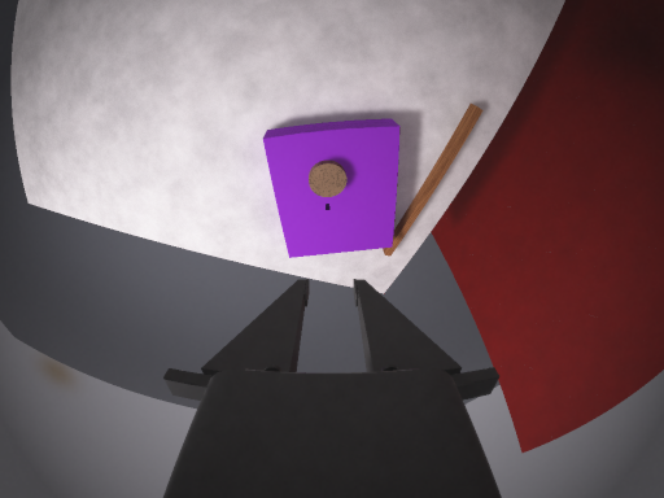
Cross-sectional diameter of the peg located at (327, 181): 5.0 cm
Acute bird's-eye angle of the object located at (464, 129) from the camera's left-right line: 68°
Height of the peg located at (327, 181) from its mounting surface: 1.2 cm
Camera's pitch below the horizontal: 48°
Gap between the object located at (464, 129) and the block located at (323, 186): 0.9 cm
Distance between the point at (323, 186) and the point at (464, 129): 22.3 cm
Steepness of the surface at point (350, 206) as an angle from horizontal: 0°
